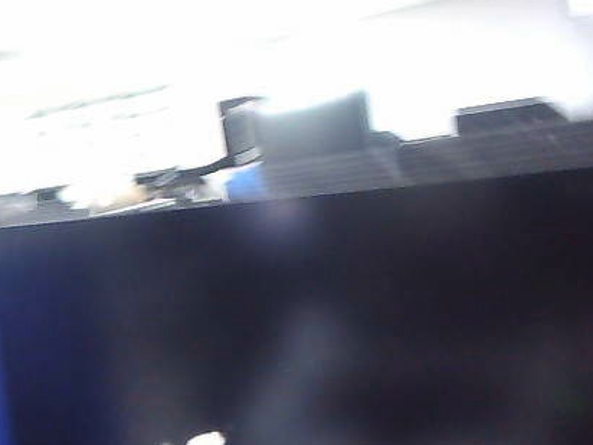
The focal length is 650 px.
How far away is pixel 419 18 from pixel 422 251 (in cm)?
423.0

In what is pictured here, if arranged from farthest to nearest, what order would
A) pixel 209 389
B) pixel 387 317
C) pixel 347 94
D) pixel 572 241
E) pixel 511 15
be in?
1. pixel 511 15
2. pixel 347 94
3. pixel 209 389
4. pixel 387 317
5. pixel 572 241

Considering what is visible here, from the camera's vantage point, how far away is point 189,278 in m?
0.539

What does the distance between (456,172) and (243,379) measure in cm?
23.6

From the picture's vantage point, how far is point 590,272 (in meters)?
0.457

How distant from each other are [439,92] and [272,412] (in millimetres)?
4146

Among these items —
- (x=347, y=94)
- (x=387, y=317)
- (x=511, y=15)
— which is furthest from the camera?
(x=511, y=15)

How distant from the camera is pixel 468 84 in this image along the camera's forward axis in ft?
14.442

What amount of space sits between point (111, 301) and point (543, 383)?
0.346 m

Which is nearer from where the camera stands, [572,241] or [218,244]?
[572,241]

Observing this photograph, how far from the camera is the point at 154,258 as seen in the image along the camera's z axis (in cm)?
54.7

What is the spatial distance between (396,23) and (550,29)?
948 mm

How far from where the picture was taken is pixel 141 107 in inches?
183.45

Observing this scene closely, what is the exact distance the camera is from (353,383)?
0.514m

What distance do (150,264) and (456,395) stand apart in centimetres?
26.1

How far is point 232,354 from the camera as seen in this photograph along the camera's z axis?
53.8 cm

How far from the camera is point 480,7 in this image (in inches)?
171.02

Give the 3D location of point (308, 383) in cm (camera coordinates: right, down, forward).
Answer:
(0.9, 12.7, 52.5)

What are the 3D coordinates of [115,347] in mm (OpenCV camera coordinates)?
(-160, 111, 572)

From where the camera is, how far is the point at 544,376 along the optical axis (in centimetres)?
47.3

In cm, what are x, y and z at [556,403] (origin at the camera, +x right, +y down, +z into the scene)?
(17.6, 12.3, 47.2)

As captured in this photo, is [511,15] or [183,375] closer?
[183,375]

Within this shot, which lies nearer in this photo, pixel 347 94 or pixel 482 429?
pixel 482 429
